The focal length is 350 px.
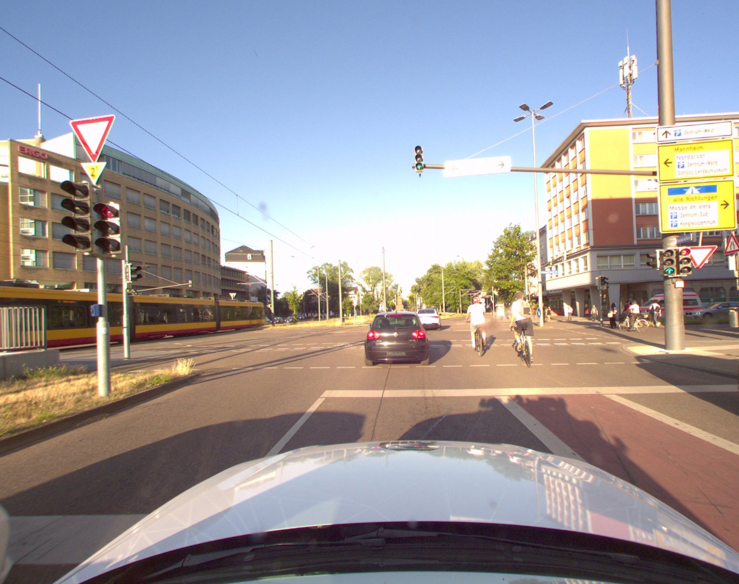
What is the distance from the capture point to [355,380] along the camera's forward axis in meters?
7.91

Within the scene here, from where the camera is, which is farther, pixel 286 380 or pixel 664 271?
pixel 664 271

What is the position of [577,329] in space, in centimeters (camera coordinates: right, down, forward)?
(1229, 215, 1957)

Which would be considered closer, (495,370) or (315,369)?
(495,370)

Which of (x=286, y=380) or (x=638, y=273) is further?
(x=638, y=273)

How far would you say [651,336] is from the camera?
1472 cm

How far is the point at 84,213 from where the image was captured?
20.0 feet

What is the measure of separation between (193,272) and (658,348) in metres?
71.2

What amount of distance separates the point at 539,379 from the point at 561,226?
157 ft

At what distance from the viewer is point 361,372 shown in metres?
8.50

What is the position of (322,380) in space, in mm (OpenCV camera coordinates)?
(-969, 1880, 7583)

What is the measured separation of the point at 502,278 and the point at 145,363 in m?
50.3

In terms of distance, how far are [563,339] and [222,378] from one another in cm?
1357

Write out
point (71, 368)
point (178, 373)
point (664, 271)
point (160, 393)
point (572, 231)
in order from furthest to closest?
1. point (572, 231)
2. point (664, 271)
3. point (71, 368)
4. point (178, 373)
5. point (160, 393)

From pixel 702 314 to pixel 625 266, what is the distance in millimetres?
19838

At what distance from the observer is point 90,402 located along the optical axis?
5.81m

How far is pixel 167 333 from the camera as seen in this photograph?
29286mm

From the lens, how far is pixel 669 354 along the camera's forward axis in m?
9.29

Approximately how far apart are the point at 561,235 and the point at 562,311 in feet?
56.3

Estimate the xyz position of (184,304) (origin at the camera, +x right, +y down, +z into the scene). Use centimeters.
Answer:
(-1531, 110, 3127)

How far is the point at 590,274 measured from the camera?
38.6 m

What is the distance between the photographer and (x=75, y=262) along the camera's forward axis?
160 ft

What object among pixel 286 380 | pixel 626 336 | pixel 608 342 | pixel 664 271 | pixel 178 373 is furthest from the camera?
pixel 664 271
